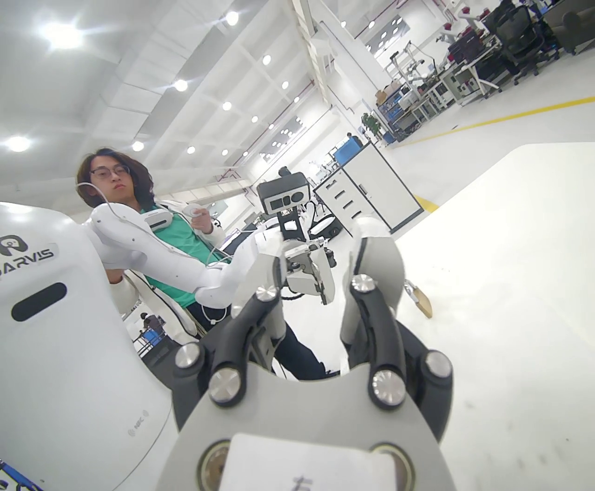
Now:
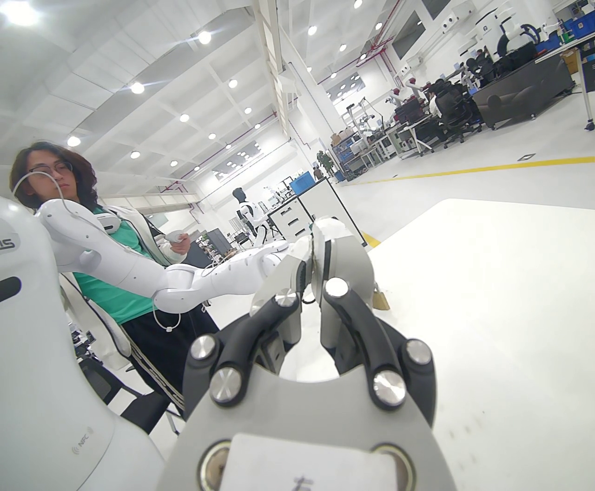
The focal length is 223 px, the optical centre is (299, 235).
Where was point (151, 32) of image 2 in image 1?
[179, 27]
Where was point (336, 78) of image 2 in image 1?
[374, 27]
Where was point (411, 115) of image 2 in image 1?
[468, 51]
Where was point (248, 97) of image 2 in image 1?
[284, 70]
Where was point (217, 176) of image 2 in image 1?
[265, 158]
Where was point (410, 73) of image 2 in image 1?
[462, 2]
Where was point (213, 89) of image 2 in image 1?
[248, 71]
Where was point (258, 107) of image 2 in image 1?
[295, 79]
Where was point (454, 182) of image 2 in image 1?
[533, 125]
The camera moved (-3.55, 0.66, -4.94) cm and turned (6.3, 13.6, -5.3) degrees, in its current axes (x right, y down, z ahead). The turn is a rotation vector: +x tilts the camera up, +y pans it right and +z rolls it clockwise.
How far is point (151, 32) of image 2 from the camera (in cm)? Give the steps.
Match in image 1: (179, 27)
Lens distortion: too large to triangulate
Depth ≈ 265.7 cm
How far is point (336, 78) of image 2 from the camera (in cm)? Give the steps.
Match in image 1: (374, 27)
Lens distortion: too large to triangulate
Depth ≈ 669.0 cm
